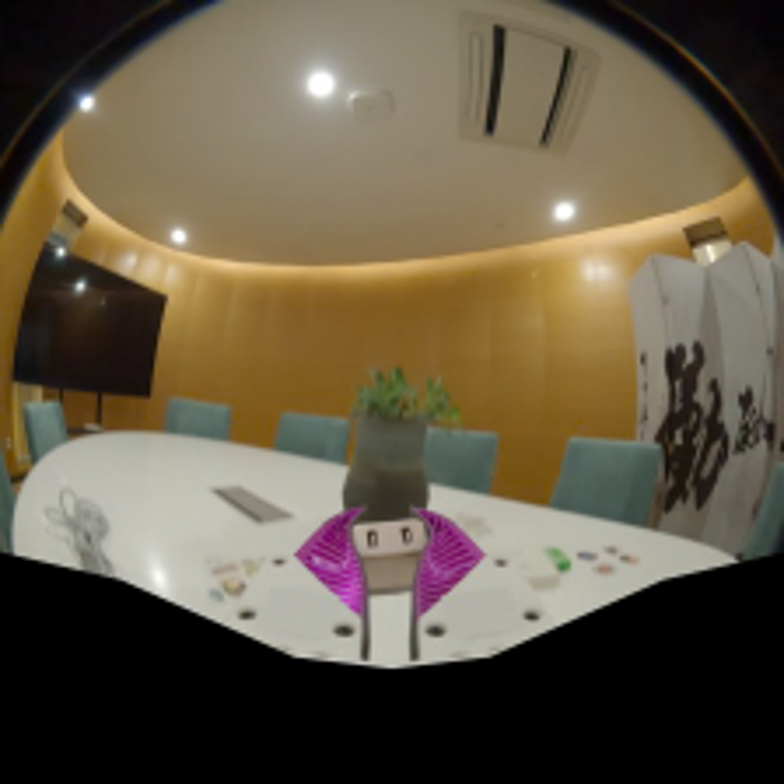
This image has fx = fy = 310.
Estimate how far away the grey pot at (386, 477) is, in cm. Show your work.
Real size ≈ 15.8 cm
Edge pixels: (351, 469), (425, 469)
Apparent size = 425 − 351 = 74 px
Depth = focal length × real size / apparent size = 310 × 15.8 / 74 = 66.2 cm
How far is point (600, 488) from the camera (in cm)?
100.7
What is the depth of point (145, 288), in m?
2.12
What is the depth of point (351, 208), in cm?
220.8
